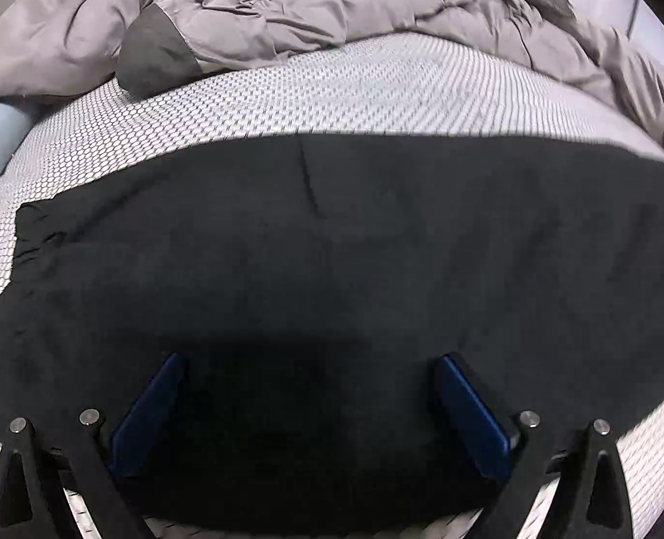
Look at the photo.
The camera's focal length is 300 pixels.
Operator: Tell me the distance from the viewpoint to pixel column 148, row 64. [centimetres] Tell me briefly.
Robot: Around 21.6 cm.
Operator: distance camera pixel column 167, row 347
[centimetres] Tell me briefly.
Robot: Estimated at 11.0 cm.
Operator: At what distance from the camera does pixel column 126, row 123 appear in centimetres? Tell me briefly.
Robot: 22.0 cm, roughly.
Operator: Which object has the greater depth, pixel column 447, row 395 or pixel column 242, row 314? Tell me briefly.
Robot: Pixel column 242, row 314, it's more distant.
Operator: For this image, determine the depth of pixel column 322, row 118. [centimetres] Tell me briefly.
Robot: Maybe 20.9 cm.
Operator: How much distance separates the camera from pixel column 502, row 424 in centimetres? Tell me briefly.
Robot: Roughly 6.8 cm.
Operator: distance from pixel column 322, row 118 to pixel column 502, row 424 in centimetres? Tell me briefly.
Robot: Straight line: 21.8 cm.
